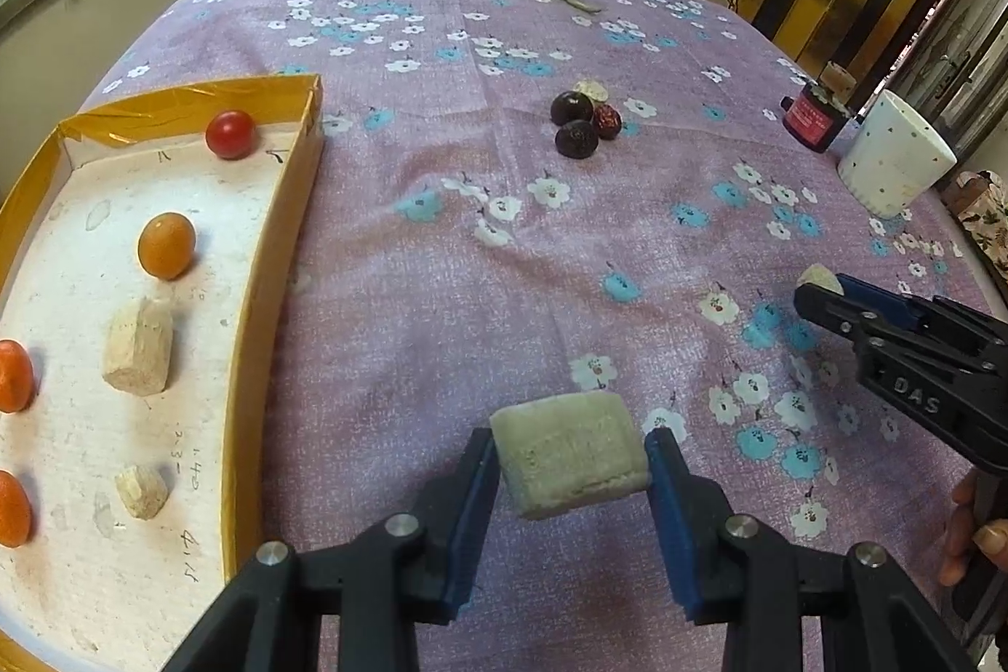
With depth measured from the camera, does `depth(the pale blocky fruit chunk) < depth(the red tomato at column 229, row 134)` hold?
=> Yes.
Which direction, left or right as seen in the image, should the red tomato at column 229, row 134 be nudged to get it farther from the pale blocky fruit chunk?
=> Left.
To tow the pale blocky fruit chunk over to the red tomato at column 229, row 134, which way should the robot drag it, left or right?
=> Left.
At a constant speed, which of the red tomato at column 229, row 134 or the pale blocky fruit chunk would the camera reach later if heading straight for it?
=> The red tomato.
